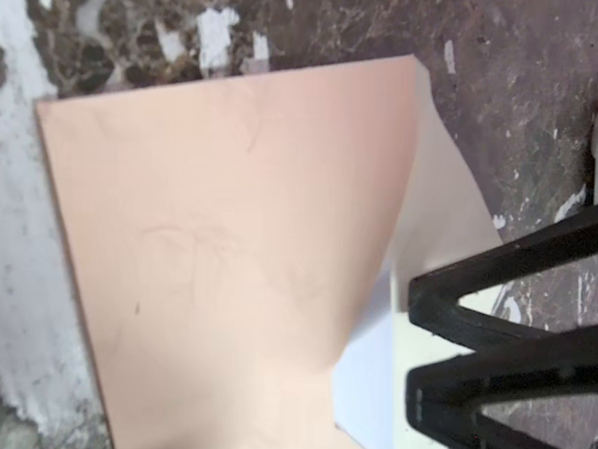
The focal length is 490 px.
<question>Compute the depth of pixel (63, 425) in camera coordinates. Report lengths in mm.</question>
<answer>roughly 83mm</answer>
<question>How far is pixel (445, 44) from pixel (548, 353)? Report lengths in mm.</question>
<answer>roughly 112mm</answer>
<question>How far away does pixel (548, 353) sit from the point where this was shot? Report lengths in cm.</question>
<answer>roughly 11.2cm</answer>
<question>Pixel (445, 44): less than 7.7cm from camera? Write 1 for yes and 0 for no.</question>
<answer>0</answer>
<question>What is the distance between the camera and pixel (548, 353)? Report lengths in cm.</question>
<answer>roughly 11.2cm</answer>
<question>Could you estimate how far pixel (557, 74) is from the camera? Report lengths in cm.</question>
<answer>roughly 28.0cm</answer>
